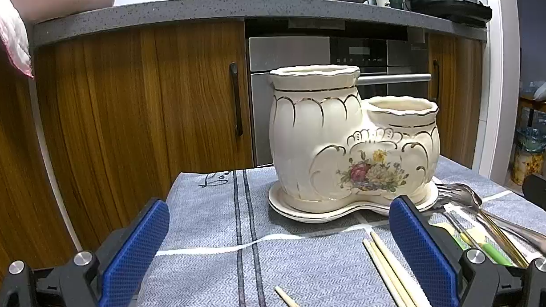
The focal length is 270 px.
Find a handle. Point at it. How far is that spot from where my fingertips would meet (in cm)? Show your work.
Where the fingertips would meet: pixel (276, 196), depth ≈ 13.1 cm
Handle: pixel (234, 66), depth ≈ 54.2 cm
Ahead = object depth - fingertip depth = 54.2 - 13.1 = 41.1 cm
Right of the fingertips ≈ -8.5 cm
Down from the fingertips ≈ -15.2 cm
Straight-line distance = sqrt(ahead^2 + right^2 + down^2) = sqrt(41.1^2 + (-8.5)^2 + (-15.2)^2) = 44.6 cm
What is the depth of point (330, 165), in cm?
23.0
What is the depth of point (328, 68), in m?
0.282
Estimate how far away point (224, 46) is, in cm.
53.5
